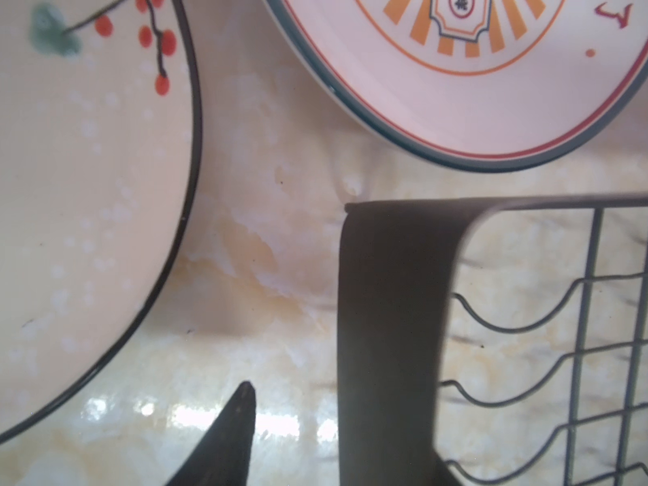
Query: Depth of the sprig plate near [59, 210] from the viewer? Use mm. Digits only.
Result: 86
Query: Find the real distance, not the image one, between the sprig plate near [59, 210] and the sunburst plate near [481, 84]. Use mm. Digits only.
Result: 171
Query: Estimate depth: pixel [186, 464]. Use mm. Digits only.
Result: 61
Query: Please identify which of pixel [124, 24] and the sunburst plate near [481, 84] is nearest the camera.
Result: pixel [124, 24]
